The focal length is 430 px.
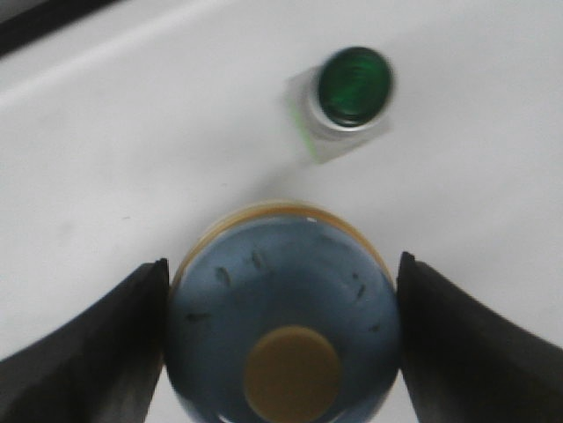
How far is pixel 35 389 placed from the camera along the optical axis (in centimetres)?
6.3

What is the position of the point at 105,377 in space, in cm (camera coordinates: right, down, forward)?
(-3.3, 3.5, 8.1)

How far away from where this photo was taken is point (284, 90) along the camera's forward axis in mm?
213

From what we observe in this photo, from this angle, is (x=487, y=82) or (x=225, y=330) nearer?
(x=225, y=330)

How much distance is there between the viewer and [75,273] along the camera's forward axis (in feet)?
0.679

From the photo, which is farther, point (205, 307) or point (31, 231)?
point (31, 231)

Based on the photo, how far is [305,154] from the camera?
0.213 meters

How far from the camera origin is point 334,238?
0.313 feet

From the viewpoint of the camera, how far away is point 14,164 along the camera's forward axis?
207 millimetres

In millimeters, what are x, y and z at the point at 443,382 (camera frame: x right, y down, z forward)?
(33, 39, 89)

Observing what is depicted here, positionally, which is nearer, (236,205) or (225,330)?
(225,330)

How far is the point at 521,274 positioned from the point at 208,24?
0.641 feet

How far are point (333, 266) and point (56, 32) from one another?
19.2 cm

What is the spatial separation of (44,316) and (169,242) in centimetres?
6.8

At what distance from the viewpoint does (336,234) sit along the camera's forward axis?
0.097 meters

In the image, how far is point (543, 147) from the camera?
0.705 feet

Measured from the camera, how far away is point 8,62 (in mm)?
208

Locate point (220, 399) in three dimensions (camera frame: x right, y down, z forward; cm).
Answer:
(-1.3, 4.2, 8.8)

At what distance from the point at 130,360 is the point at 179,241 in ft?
0.394

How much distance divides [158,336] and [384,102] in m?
0.093

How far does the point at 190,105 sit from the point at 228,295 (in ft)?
0.464
